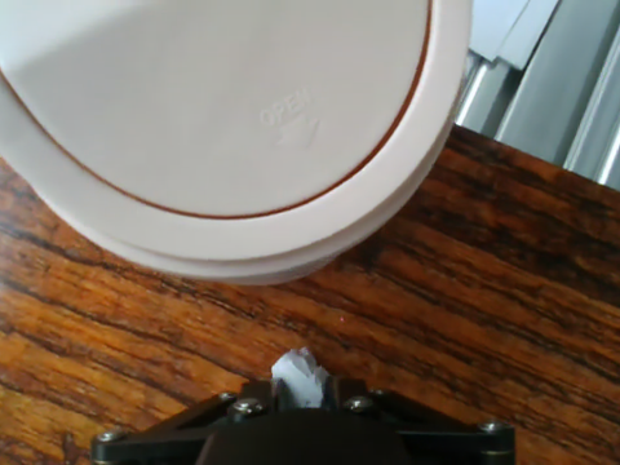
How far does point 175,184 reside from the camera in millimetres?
142

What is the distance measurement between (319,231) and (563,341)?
19.3cm

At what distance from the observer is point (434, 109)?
0.494ft

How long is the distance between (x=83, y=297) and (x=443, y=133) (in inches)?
7.91

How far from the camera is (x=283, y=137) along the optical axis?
0.473 ft

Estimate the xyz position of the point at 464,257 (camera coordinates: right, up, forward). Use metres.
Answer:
(0.077, -0.013, 0.291)

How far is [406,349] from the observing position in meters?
0.284

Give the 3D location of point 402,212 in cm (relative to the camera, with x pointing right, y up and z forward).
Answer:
(4.7, 1.0, 29.4)

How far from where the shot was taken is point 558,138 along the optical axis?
302 mm

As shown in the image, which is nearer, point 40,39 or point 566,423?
point 40,39

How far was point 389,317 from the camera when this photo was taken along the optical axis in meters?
0.286

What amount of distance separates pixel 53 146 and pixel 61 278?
0.167 metres

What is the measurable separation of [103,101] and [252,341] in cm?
17.1

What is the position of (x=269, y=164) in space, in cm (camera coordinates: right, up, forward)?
(-1.0, 1.7, 14.5)

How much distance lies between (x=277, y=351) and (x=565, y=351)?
141 mm

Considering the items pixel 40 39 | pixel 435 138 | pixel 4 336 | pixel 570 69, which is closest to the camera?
pixel 40 39

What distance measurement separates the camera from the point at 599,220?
295mm

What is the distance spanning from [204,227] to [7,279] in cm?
18.6

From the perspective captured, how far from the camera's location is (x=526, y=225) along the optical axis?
11.59 inches

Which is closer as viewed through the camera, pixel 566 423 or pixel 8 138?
pixel 8 138

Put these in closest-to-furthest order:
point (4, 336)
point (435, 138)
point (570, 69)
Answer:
point (435, 138) < point (4, 336) < point (570, 69)

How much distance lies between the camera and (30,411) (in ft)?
0.905
